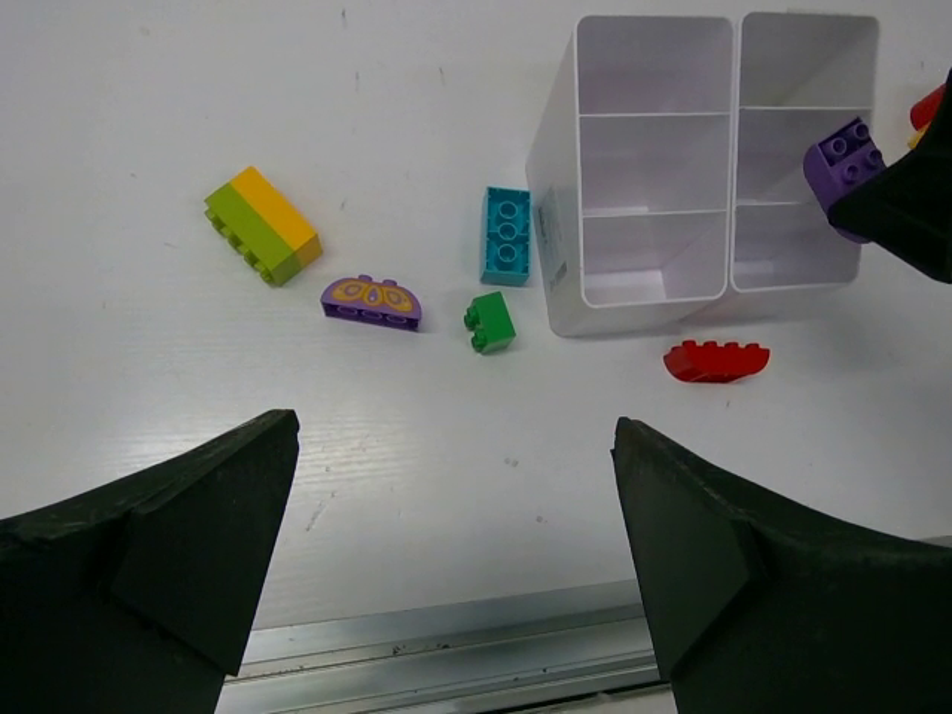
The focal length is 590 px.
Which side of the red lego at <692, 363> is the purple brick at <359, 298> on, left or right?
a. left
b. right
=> a
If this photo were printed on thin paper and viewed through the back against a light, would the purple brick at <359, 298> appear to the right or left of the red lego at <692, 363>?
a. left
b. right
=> b
